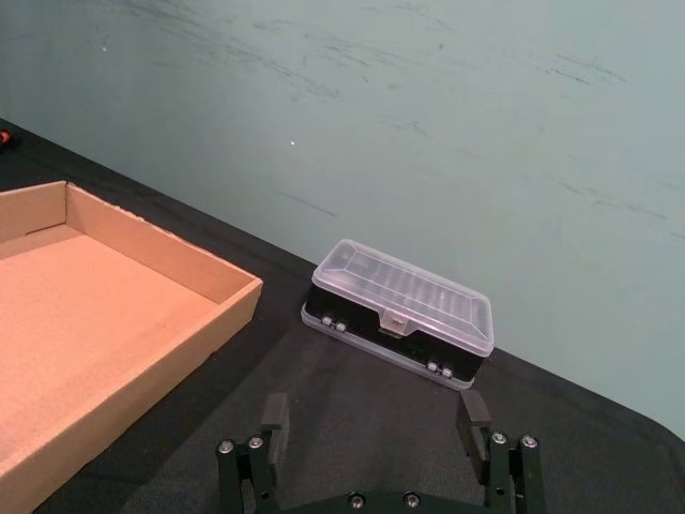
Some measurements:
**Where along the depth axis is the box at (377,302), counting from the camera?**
approximately 33.4 cm

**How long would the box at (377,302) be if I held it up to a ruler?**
approximately 15.0 cm

